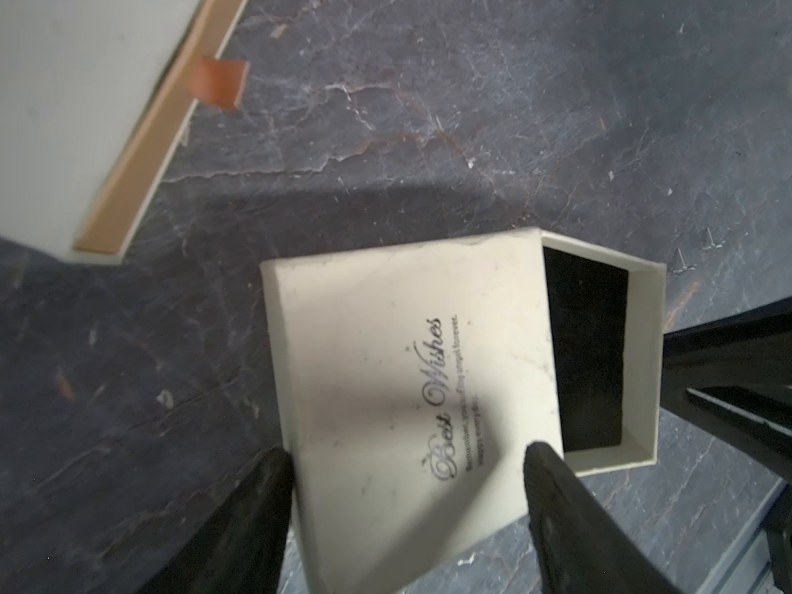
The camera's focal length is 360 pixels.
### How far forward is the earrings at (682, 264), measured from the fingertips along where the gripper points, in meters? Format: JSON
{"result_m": 0.127}

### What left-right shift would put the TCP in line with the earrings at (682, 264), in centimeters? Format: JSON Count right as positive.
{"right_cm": 16.2}

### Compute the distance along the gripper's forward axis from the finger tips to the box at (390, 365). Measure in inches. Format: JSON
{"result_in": 0.2}

